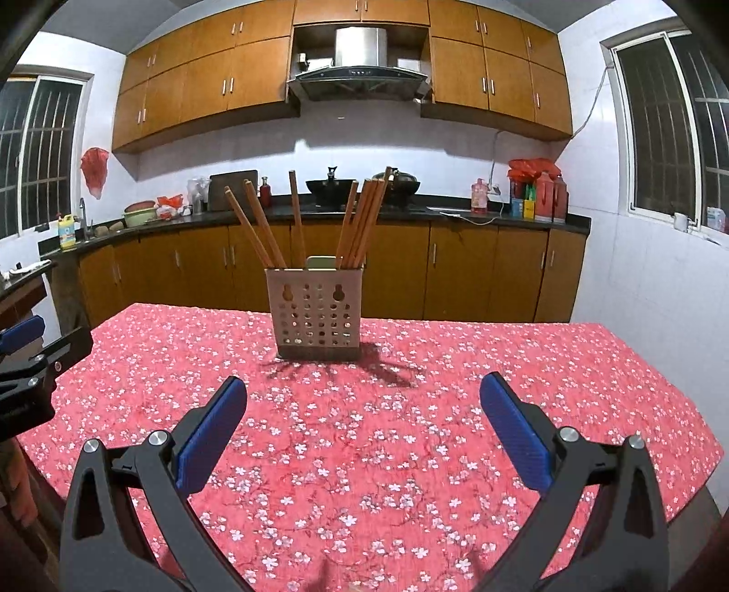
What distance separates the red floral tablecloth located at <410, 433> from pixel <506, 227>? [cm] Use a full sentence.
The actual distance between the red floral tablecloth located at <410, 433> and pixel <506, 227> is close to 150.3 cm.
Quick one: pixel <387, 232> or the red floral tablecloth located at <410, 433>, which is farther out from the camera? Use a full sentence.
Of the red floral tablecloth located at <410, 433> and pixel <387, 232>, the one farther from the camera is pixel <387, 232>.
How far is pixel <476, 431> from where the picture was taken? [cm] Use a full sentence.
The camera sees pixel <476, 431> at a depth of 27.3 cm.
Based on this photo, what's the distance between pixel <591, 183> and pixel <387, 232>? [cm] Use a full sentence.
In the real scene, pixel <591, 183> and pixel <387, 232> are separated by 147.9 cm, point to point.
Pixel <506, 227> and pixel <296, 145>: how much farther off is the second one? [cm] Use a full sentence.
Relative to the camera, pixel <296, 145> is deeper than pixel <506, 227> by 35.2 cm.
Answer this for the image: pixel <549, 411> closer to the camera than pixel <591, 183>? (yes/no)
yes
Please tell me the depth of pixel <330, 339> as seen from the camera. [cm] Use a full sentence.
The camera is separated from pixel <330, 339> by 40.1 cm.
Between pixel <476, 431> and pixel <330, 339>, what's the distance? [cm] Use a full sentence.
The distance of pixel <476, 431> from pixel <330, 339> is about 23.6 cm.
